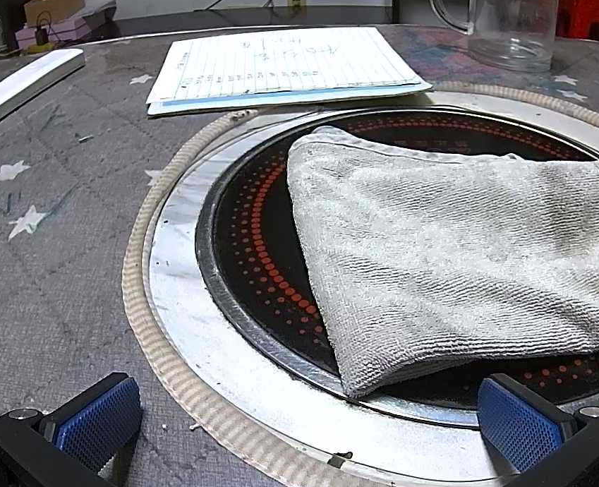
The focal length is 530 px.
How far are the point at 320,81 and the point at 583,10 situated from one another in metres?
1.991

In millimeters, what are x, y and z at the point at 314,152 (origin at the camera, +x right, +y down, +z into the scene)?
(7, -42, 243)

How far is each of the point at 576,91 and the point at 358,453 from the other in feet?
1.112

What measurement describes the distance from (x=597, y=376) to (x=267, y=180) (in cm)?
17.6

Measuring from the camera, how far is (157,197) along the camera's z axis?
0.248 meters

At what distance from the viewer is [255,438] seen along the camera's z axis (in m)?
0.142

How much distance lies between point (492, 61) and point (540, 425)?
1.192 ft

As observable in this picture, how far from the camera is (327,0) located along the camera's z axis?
6.992ft

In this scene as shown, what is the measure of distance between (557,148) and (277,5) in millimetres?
2131

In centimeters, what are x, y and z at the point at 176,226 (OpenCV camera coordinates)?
(-5.5, -0.8, 23.1)

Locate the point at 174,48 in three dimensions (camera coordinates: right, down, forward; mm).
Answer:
(-111, -174, 439)

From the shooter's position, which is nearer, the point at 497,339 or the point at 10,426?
the point at 10,426

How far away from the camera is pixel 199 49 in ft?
1.404

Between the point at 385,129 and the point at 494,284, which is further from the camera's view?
the point at 385,129

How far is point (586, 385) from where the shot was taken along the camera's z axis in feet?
0.491

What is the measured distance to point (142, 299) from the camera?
191 millimetres

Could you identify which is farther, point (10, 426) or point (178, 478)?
point (178, 478)

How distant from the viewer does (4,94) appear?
1.191ft

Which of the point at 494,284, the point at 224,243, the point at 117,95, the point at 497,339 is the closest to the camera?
the point at 497,339

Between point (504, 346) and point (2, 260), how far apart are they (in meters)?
0.209

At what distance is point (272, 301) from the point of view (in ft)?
0.630

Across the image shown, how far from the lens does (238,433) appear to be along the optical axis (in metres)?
0.143

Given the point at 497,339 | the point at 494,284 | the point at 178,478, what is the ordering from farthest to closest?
the point at 494,284 > the point at 497,339 > the point at 178,478
